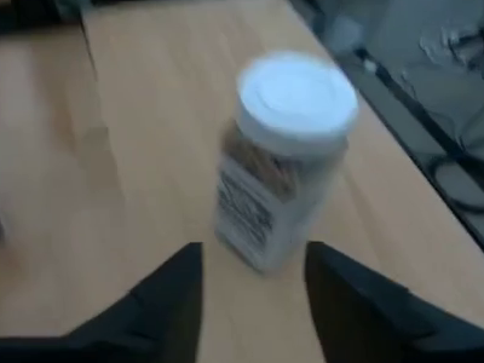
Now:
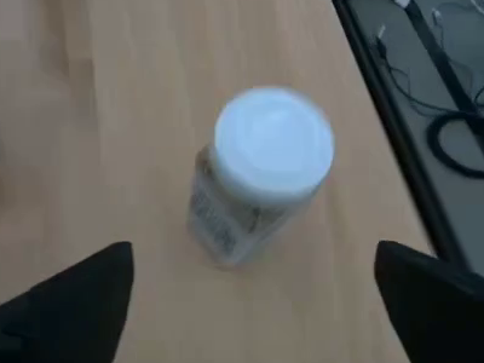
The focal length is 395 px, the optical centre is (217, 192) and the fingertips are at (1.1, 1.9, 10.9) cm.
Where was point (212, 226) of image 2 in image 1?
[244, 212]
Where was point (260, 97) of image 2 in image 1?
[276, 62]
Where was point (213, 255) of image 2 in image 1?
[247, 260]
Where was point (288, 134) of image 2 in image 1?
[308, 86]
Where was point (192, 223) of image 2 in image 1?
[220, 227]
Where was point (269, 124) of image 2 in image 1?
[288, 80]
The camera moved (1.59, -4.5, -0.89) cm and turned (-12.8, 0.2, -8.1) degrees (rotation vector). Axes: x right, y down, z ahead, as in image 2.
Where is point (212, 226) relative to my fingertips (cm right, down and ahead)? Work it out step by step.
Same point in image 1: (244, 212)
Lens distortion: small
Without the rotation = (244, 212) rotated by (12.8, -0.2, 8.1) degrees = (246, 127)
Disparity in y = 127 - 226 = -99 px
Pixels from centre = 127 - 192 = -65 px
Depth = (focal length * move down - pixels from centre * move ahead) / disparity = (395 * (-4.5) - (-65) * (-0.89)) / (-99) = (-1777.5 - 57.85) / (-99) = -1835.35 / (-99) = 18.5 cm
Right of the camera = (x - centre x) * depth / focal length = (212 - 217) * 18.5 / 395 = -0.2 cm
Down from the camera = (y - centre y) * depth / focal length = (226 - 192) * 18.5 / 395 = 1.6 cm
Offset = (right, down, depth) - fingertips = (-0.2, 1.6, 18.5) - (1.1, 1.9, 10.9) = (-1.3, -0.3, 7.6) cm
Between the fingers? no
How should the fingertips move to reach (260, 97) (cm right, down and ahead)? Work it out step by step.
Same point in image 1: (276, 62)
Lens distortion: small
Without the rotation = (276, 62) rotated by (12.8, -0.2, 8.1) degrees = (307, -34)
Disparity in y = -34 - 97 = -131 px
Pixels from centre = -34 - 192 = -226 px
Depth = (focal length * move down - pixels from centre * move ahead) / disparity = (395 * (-4.5) - (-226) * (-0.89)) / (-131) = (-1777.5 - 201.14) / (-131) = -1978.64 / (-131) = 15.1 cm
Right of the camera = (x - centre x) * depth / focal length = (260 - 217) * 15.1 / 395 = 1.6 cm
Down from the camera = (y - centre y) * depth / focal length = (97 - 192) * 15.1 / 395 = -3.6 cm
Offset = (right, down, depth) - fingertips = (1.6, -3.6, 15.1) - (1.1, 1.9, 10.9) = (0.5, -5.5, 4.2) cm
Between the fingers? no
